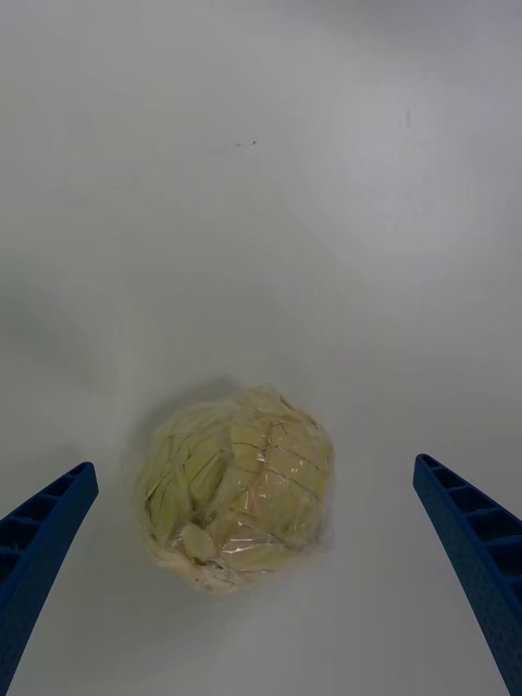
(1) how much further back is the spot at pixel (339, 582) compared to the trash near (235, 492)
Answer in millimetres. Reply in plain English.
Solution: The depth offset of the spot at pixel (339, 582) relative to the trash near (235, 492) is 59 mm.
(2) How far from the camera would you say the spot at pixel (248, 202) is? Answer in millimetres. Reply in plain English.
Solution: Measured from the camera, the spot at pixel (248, 202) is 203 mm away.
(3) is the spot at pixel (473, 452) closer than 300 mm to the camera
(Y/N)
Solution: Y.
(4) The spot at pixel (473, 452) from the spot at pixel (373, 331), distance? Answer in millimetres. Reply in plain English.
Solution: The direct distance between the spot at pixel (473, 452) and the spot at pixel (373, 331) works out to 77 mm.
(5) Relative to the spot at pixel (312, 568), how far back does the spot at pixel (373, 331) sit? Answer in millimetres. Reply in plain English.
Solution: The spot at pixel (373, 331) is more remote from the camera than the spot at pixel (312, 568) by 28 mm.
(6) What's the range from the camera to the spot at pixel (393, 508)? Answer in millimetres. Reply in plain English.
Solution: The spot at pixel (393, 508) sits 191 mm from the camera.
